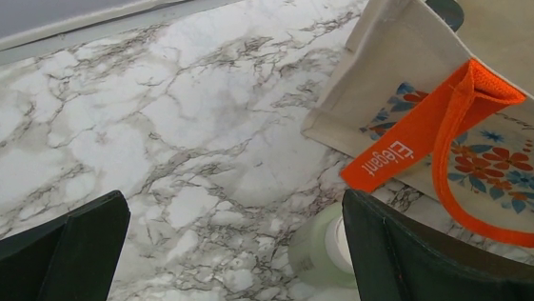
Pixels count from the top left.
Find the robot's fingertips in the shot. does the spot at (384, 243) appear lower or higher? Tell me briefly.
In the shot, the spot at (384, 243) appears lower than the robot's fingertips.
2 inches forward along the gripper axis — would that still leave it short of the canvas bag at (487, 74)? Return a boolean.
True
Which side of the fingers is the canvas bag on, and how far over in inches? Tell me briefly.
About 5.6 inches to the right.
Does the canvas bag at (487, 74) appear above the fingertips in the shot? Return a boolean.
True.
